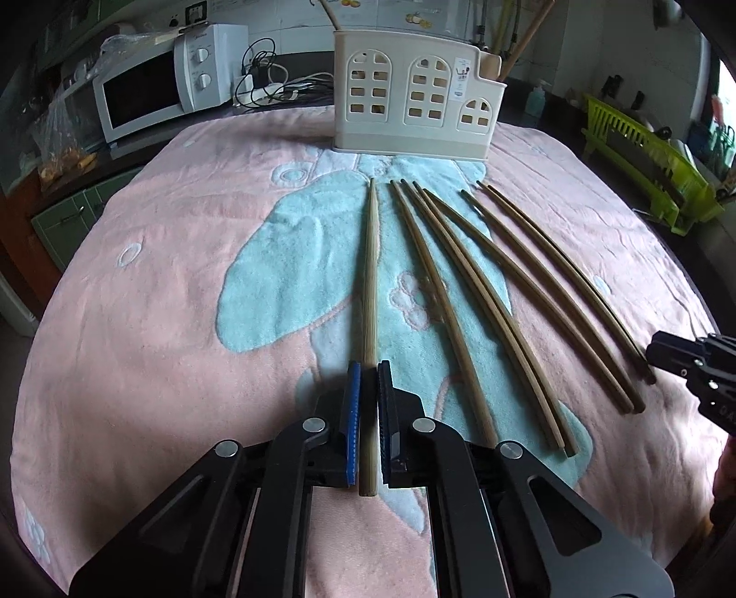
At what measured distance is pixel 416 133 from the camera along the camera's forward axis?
27.3 cm

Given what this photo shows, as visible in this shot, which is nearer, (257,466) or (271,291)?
(257,466)

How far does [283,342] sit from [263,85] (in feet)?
2.613

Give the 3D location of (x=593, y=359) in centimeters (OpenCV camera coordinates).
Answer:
(14.3, 4.0, 13.8)

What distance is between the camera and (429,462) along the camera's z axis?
0.070 m

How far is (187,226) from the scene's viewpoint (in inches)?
7.58

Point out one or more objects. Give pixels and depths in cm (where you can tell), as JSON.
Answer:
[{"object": "white microwave", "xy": [152, 87]}, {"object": "green dish rack", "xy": [652, 161]}, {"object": "cream utensil holder", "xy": [414, 106], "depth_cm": 24.8}]

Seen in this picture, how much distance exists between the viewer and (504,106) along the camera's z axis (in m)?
0.782

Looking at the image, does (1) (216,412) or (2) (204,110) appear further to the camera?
(2) (204,110)

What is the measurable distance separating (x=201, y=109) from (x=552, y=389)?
33.61 inches

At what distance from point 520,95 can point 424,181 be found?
1.096 metres

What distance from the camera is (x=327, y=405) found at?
9.5 cm

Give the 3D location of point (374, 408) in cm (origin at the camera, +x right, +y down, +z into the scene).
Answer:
(0.1, 4.7, 11.5)

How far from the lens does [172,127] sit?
0.478 metres

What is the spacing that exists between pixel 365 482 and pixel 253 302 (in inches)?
4.41

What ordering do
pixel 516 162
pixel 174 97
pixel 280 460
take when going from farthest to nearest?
pixel 174 97 → pixel 516 162 → pixel 280 460

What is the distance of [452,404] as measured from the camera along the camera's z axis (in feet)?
0.412

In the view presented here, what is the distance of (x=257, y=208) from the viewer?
8.25 inches
